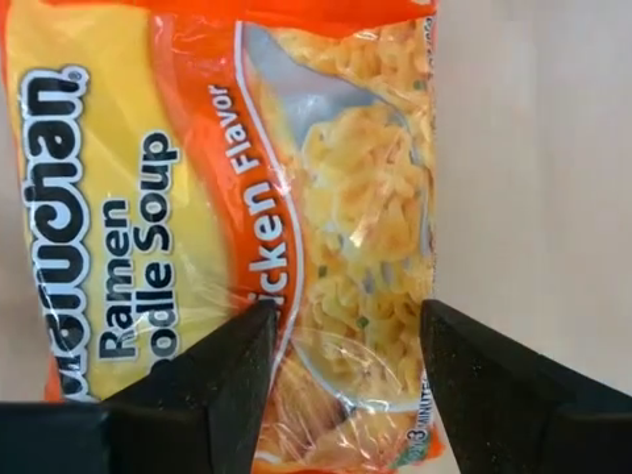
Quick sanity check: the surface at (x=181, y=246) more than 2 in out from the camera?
yep
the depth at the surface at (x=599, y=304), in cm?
15.0 cm
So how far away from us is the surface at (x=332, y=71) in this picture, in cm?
11.6 cm
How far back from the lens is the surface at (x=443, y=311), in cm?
9.7 cm
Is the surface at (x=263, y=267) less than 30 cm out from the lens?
yep
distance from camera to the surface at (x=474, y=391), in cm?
7.8 cm
